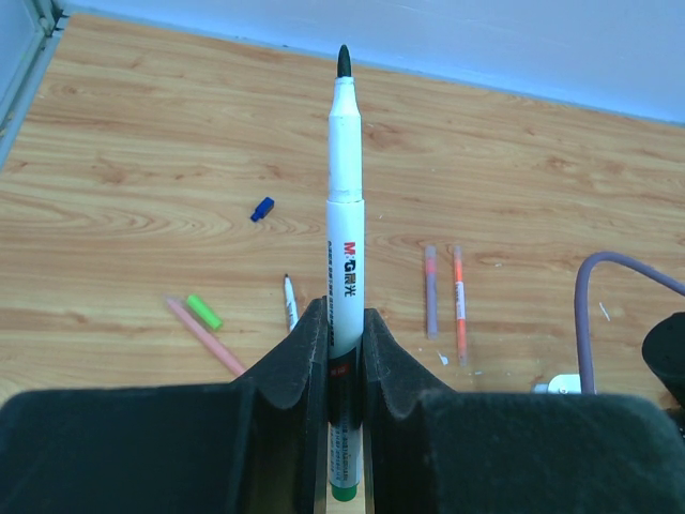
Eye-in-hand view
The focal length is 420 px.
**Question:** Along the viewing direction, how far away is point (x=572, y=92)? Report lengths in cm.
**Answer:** Its depth is about 77.0 centimeters.

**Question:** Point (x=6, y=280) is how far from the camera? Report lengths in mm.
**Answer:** 390 millimeters or so.

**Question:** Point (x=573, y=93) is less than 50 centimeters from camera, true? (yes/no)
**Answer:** No.

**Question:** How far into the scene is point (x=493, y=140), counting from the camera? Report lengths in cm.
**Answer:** I'd estimate 66.3 centimeters.

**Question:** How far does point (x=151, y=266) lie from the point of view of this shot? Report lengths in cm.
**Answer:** Approximately 43.1 centimeters.

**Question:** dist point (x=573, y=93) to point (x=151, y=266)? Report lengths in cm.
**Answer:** Just about 77.6 centimeters.

